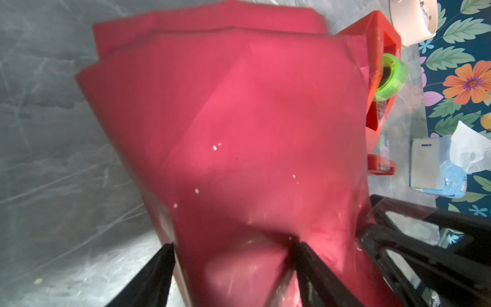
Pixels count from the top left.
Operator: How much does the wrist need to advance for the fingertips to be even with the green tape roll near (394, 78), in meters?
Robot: 0.107 meters
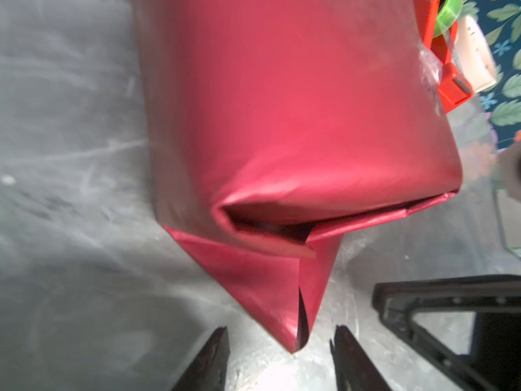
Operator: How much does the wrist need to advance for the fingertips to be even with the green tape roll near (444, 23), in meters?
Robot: 0.206 meters
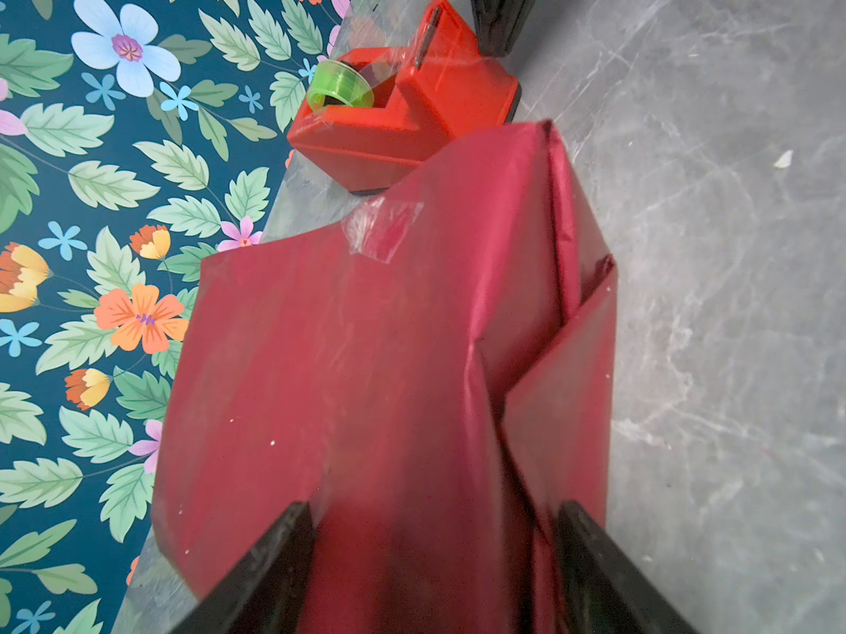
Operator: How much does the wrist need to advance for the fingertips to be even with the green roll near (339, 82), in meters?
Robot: 0.196 meters
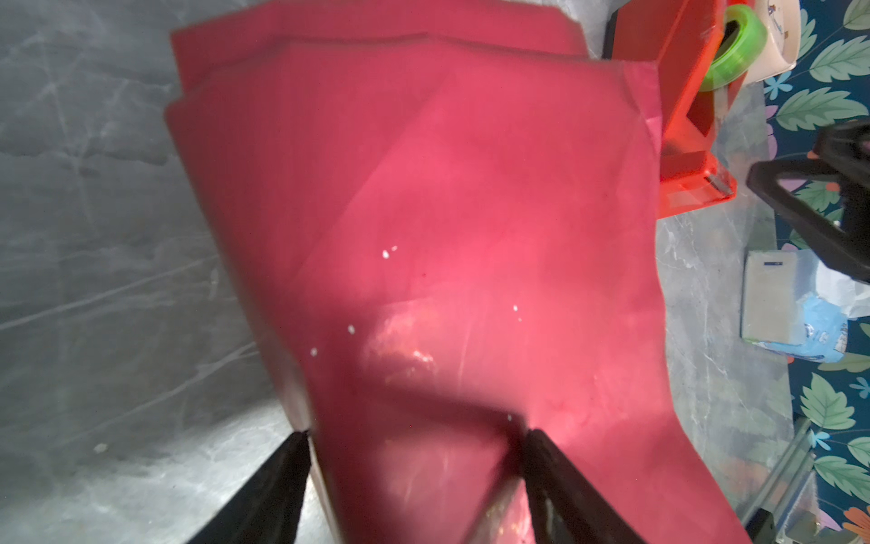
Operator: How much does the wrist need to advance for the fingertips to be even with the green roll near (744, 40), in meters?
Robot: 0.197 meters
